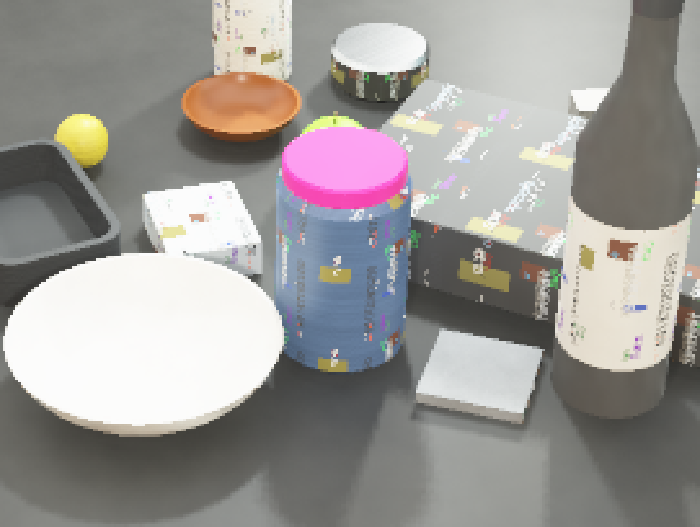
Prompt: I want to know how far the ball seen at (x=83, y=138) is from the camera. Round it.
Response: 1.4m

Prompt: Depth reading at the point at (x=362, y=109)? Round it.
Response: 1.6m

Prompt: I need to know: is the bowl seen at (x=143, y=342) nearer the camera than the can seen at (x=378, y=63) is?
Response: Yep

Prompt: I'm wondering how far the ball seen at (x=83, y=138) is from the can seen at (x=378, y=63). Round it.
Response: 0.3m

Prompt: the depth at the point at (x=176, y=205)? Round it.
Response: 1.4m

